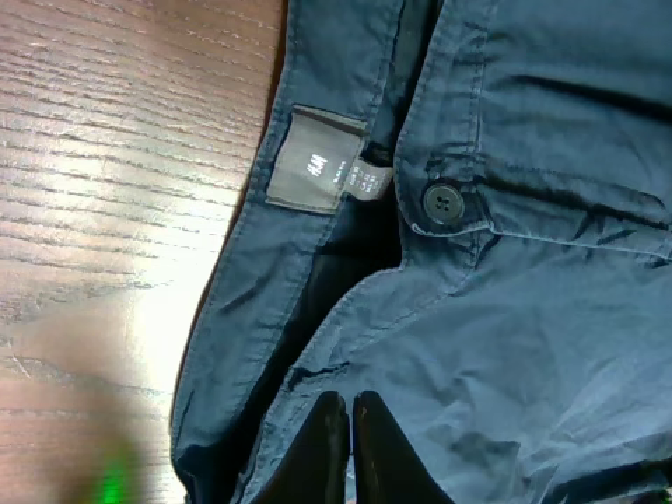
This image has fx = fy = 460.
Estimate the distance between the camera and the spot at pixel <517, 293>. In metres, please. approx. 0.242 meters
Are the camera and the button less than 0.1 meters apart? (Y/N) N
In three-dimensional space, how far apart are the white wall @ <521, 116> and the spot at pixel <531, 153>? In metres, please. white wall not found
the depth at the white label @ <326, 174>? In metres, please. approx. 0.184 meters
